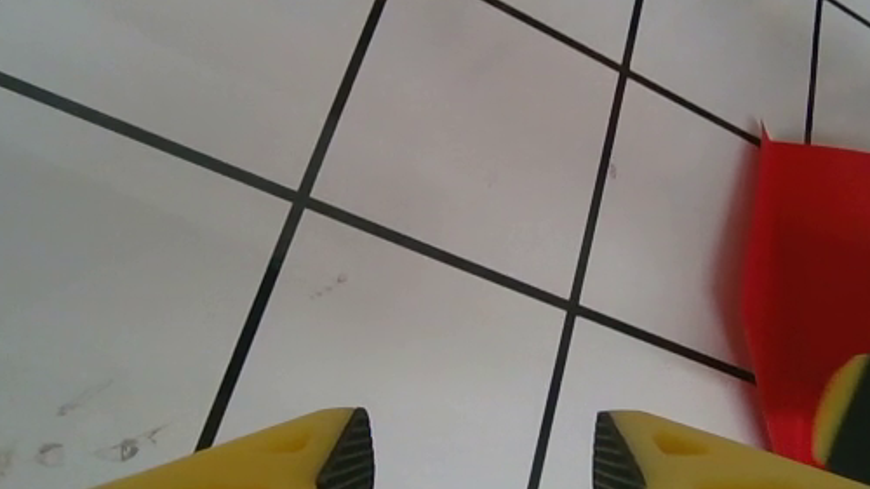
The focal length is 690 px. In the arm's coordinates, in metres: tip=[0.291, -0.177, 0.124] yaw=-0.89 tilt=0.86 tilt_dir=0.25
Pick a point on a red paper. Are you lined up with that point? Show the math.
Red paper: at (853, 228)
Going straight down, the gripper lands at: (302, 419)
Error right in the image ~ 0.218 m
Error up in the image ~ 0.073 m
Image right, in the arm's axes = (cos(yaw), sin(yaw)) = (cos(-0.89), sin(-0.89)) = (0.629, -0.777)
Image up, in the arm's axes = (-sin(yaw), cos(yaw)) = (0.777, 0.629)
Move = error right * image right + error up * image up = 0.218 * (0.629, -0.777) + 0.073 * (0.777, 0.629) = (0.194, -0.123) m
Target = tip + move = (0.291, -0.177) + (0.194, -0.123) = (0.485, -0.300) m
Length of the move = sqrt(0.194**2 + (-0.123)**2) = 0.230 m
Lined up (within 0.02 m)? 0.230 >= 0.02, so no
